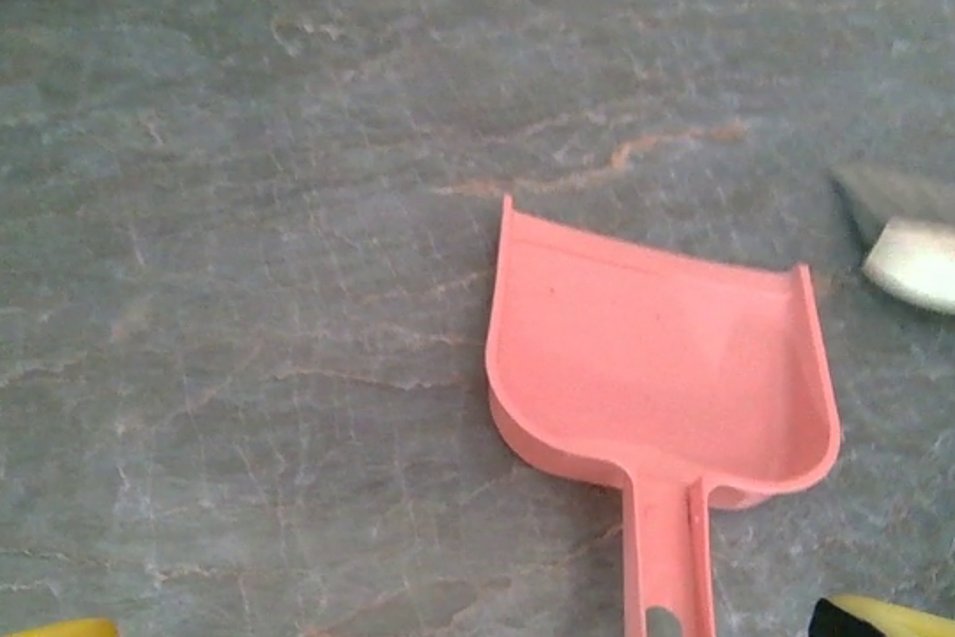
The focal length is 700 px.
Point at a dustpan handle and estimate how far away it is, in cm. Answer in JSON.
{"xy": [667, 577], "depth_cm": 22.5}
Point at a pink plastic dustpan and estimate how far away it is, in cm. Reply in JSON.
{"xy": [664, 377], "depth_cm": 29.3}
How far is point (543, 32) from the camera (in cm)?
38.3
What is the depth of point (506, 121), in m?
0.349
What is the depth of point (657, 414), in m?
0.284
